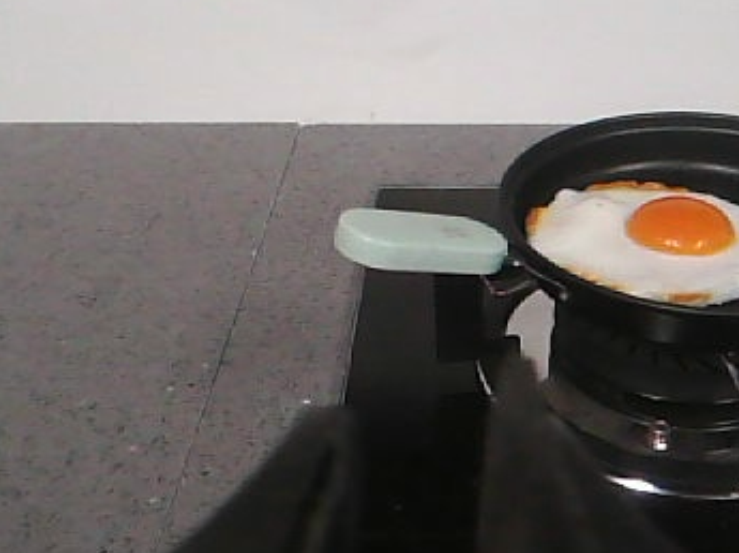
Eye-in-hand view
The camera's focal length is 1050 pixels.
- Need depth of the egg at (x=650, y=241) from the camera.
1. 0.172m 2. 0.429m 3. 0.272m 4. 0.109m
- 2
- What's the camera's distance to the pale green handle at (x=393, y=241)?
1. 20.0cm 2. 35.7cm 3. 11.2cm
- 2
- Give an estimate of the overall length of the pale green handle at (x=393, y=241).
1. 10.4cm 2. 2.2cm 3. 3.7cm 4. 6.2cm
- 4
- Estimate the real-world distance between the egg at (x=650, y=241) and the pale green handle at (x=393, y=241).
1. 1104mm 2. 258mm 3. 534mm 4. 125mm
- 4
